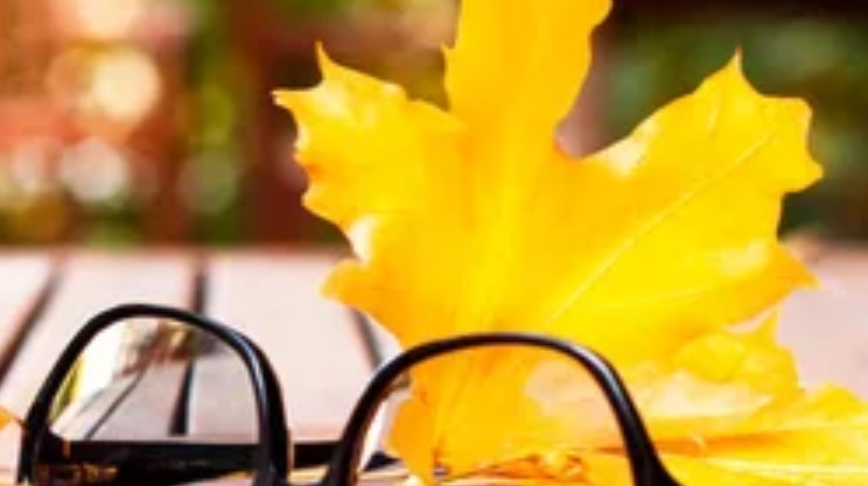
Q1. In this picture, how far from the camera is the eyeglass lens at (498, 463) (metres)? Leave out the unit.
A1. 0.725

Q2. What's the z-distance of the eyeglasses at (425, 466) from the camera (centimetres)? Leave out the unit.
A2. 72.2

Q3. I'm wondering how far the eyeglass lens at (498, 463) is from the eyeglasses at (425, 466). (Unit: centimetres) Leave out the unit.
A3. 1.4

